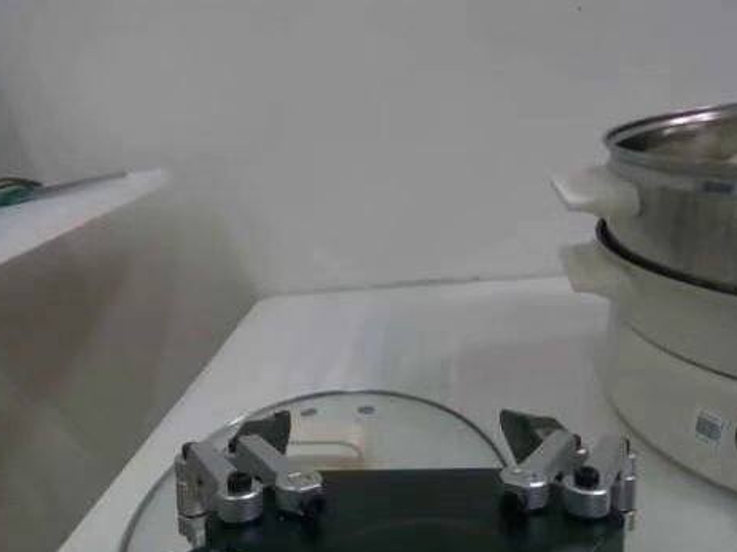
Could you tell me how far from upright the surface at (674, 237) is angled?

Around 3°.

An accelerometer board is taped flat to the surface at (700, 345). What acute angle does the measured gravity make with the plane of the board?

Around 4°.

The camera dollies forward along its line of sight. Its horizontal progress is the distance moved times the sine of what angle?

Around 69°.

